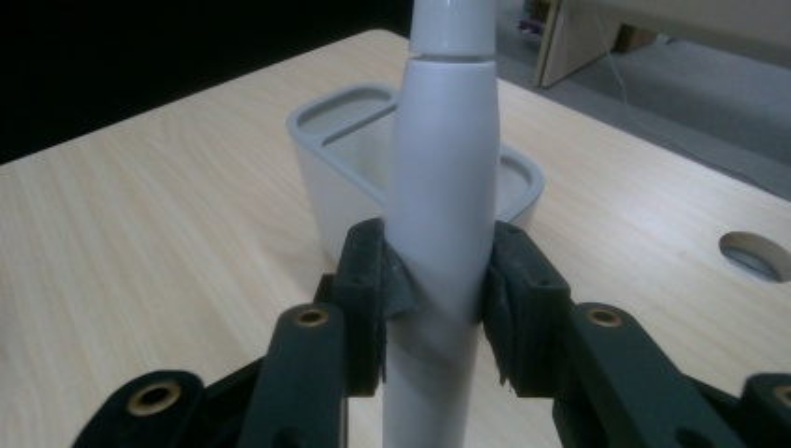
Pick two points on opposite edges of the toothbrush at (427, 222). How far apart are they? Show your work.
Actual size: about 2.3 cm
Endpoints: (384, 220), (492, 227)
Size in the image = sqrt((492 - 384)^2 + (227 - 220)^2) = 108 px
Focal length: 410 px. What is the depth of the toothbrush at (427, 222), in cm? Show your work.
Depth = focal length * actual size / size in the image = 410 * 2.3 / 108 = 8.7 cm
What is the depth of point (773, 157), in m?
1.489
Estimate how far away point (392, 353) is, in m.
0.100
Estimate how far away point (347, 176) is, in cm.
20.6
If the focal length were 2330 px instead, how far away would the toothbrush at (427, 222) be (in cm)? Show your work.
Depth = focal length * actual size / size in the image = 2330 * 2.3 / 108 = 49.6 cm
